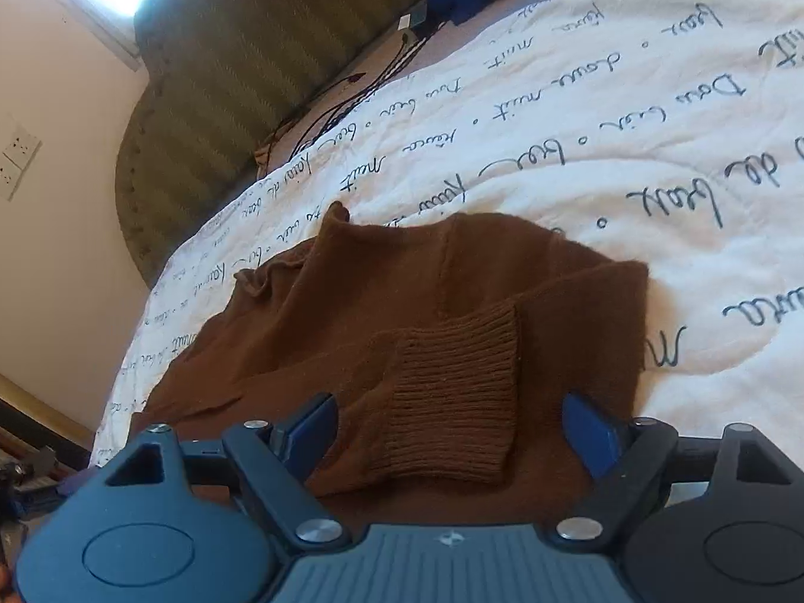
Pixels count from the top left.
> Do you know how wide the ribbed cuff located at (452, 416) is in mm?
Approx. 45 mm.
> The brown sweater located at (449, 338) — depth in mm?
Approx. 168 mm.
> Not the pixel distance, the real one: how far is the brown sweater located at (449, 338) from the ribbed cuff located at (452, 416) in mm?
Approx. 29 mm.
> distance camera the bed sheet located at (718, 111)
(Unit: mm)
Approx. 165 mm.
